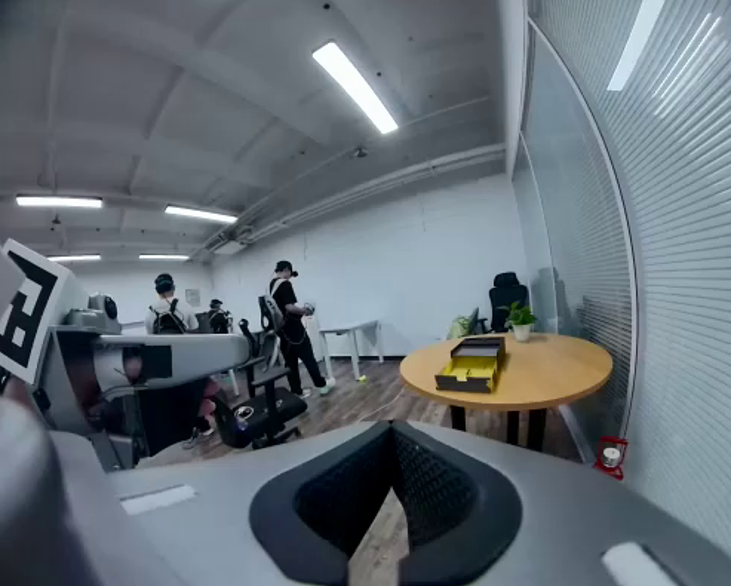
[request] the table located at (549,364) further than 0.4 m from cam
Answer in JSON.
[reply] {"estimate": true}
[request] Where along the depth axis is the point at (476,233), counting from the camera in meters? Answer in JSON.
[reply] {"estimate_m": 2.94}
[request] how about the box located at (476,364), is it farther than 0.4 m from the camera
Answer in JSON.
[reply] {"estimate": true}
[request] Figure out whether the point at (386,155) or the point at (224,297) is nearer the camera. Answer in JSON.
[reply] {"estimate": "point at (386,155)"}
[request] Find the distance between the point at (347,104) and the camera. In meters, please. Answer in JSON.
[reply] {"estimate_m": 2.63}
